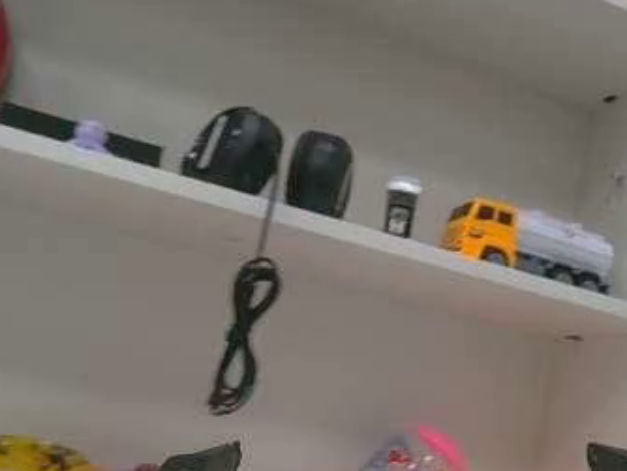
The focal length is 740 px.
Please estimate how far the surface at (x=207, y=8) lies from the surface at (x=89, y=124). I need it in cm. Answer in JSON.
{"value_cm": 30.6}
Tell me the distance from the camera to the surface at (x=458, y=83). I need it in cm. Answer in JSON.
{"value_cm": 101.7}
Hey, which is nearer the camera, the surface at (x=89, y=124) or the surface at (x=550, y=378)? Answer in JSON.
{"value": "surface at (x=89, y=124)"}
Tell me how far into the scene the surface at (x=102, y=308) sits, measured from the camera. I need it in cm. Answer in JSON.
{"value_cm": 86.4}
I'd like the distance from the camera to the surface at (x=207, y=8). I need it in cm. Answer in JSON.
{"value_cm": 95.2}
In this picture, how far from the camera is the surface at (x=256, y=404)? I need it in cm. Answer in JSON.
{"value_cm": 87.9}
